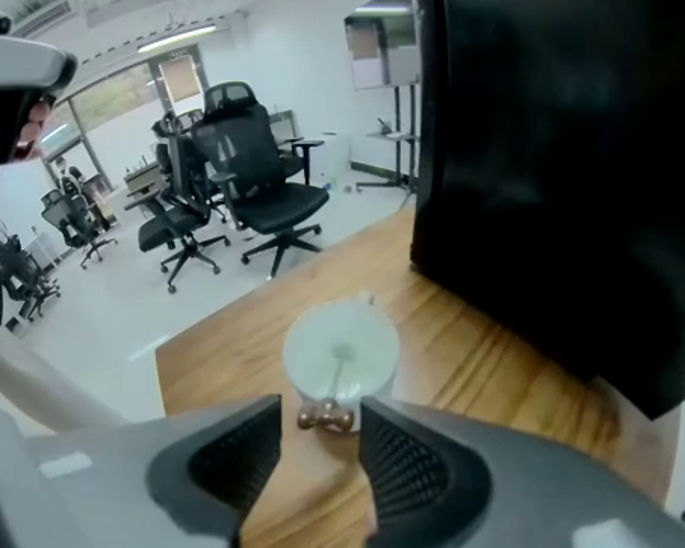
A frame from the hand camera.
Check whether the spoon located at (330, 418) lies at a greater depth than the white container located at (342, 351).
No.
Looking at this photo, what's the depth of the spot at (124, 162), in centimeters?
288.7 centimeters.
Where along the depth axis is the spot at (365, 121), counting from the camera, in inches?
92.0 inches.
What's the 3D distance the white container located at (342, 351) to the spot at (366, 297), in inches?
2.5 inches.
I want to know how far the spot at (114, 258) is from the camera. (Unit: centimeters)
213.1 centimeters.
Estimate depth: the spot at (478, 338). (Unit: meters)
0.239 meters.
